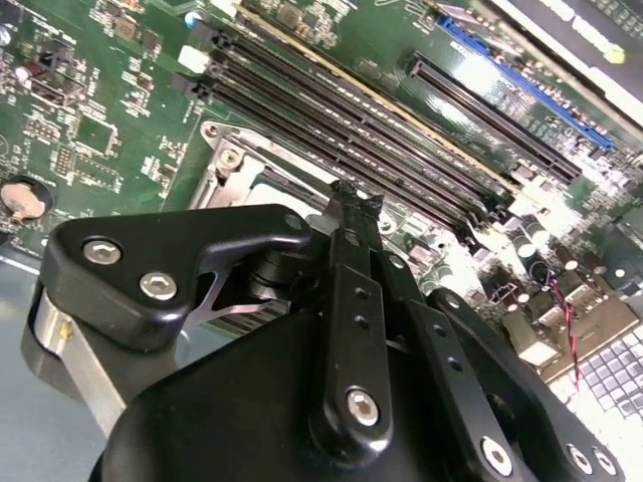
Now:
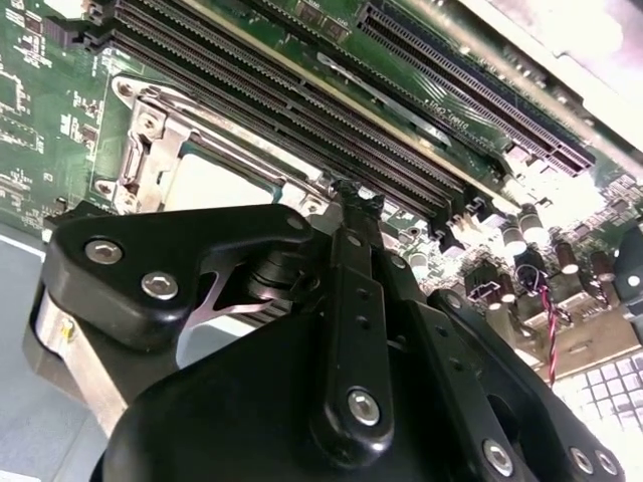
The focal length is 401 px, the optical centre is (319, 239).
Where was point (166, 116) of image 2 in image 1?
[245, 152]
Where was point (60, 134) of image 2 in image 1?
[140, 174]
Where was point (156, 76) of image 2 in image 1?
[238, 121]
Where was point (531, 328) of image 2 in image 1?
[544, 325]
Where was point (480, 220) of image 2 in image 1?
[502, 224]
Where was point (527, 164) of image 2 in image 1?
[530, 180]
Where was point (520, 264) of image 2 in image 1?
[534, 262]
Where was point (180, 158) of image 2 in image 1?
[251, 188]
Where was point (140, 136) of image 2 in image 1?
[216, 171]
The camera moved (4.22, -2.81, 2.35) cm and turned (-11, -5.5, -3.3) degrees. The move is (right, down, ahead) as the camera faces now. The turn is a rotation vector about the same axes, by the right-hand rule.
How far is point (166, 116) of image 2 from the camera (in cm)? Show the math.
Match in image 1: (245, 152)
Lens distortion: small
With the camera's turn undone = (245, 152) rotated by (11, 5.5, 3.3) degrees = (289, 65)
Parallax in x = 289 − 166 = 123 px
Pixels from centre = 289 − 319 = -30 px
Depth = (focal length × move right − pixels from centre × move ahead) / parallax = (401 × 4.22 − (-30) × 2.35) / 123 = (1692.22 − (-70.5)) / 123 = 1762.72 / 123 = 14.3 cm
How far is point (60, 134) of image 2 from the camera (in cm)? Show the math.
Match in image 1: (140, 174)
Lens distortion: small
With the camera's turn undone = (140, 174) rotated by (11, 5.5, 3.3) degrees = (183, 86)
Parallax in x = 183 − 60 = 123 px
Pixels from centre = 183 − 319 = -136 px
Depth = (focal length × move right − pixels from centre × move ahead) / parallax = (401 × 4.22 − (-136) × 2.35) / 123 = (1692.22 − (-319.6)) / 123 = 2011.82 / 123 = 16.4 cm
